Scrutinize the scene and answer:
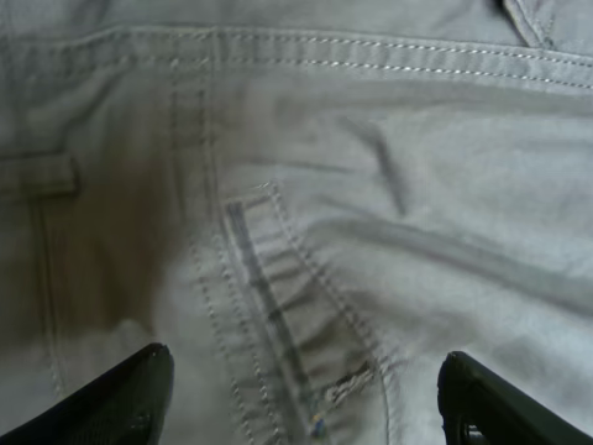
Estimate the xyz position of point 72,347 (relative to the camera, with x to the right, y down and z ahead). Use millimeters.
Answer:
(-70, 39, 127)

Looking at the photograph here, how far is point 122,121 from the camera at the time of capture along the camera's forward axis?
0.127 meters

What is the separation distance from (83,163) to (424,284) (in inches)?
5.06

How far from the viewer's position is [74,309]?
12.7 cm

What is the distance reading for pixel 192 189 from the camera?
132mm

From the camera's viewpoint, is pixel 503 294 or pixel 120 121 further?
pixel 503 294

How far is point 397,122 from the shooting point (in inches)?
5.62

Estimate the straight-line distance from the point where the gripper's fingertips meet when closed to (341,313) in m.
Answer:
0.057

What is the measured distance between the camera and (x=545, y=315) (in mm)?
175

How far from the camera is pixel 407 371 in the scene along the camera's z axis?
0.516ft

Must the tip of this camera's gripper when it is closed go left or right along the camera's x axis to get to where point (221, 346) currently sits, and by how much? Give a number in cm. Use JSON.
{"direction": "left", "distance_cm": 2.8}

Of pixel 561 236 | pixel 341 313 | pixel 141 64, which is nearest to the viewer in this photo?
pixel 141 64

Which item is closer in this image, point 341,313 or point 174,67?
point 174,67

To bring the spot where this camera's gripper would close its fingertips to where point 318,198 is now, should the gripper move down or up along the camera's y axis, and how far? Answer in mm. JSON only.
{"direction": "up", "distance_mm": 43}

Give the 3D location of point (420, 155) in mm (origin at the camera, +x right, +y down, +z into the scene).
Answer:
(46, -25, 147)

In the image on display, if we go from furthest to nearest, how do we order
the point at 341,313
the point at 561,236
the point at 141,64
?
the point at 561,236 → the point at 341,313 → the point at 141,64

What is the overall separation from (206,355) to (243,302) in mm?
22

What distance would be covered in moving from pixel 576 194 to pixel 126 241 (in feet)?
0.595

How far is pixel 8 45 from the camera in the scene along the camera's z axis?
0.117 metres

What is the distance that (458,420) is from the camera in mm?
83

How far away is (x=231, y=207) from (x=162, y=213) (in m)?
0.022

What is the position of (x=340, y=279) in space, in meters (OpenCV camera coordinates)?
(0.016, 0.021, 0.149)

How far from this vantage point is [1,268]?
0.400 ft

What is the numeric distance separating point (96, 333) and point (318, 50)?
11.8cm

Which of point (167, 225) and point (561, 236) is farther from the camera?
point (561, 236)

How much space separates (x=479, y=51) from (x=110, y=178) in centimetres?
13.8

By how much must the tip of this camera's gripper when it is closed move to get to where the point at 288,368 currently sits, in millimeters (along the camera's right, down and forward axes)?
(-5, 19, 49)
